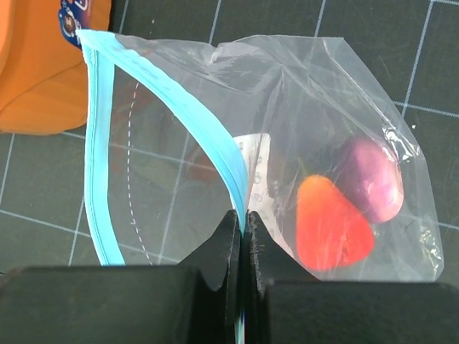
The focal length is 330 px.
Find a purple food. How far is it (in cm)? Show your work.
Pixel: (367, 167)
Edges: (364, 137), (374, 222)
Span in the image = sqrt((374 - 364)**2 + (222 - 137)**2) = 86 px
Actual span ~ 9.1 cm
Depth = focal length * actual span / span in the image = 330 * 9.1 / 86 = 34.9 cm
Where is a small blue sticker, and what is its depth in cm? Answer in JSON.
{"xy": [73, 14], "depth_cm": 28.9}
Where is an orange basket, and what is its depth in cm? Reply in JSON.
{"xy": [30, 72], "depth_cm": 25.2}
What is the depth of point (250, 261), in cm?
9.1
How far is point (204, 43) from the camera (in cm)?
36.0
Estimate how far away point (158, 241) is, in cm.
40.8
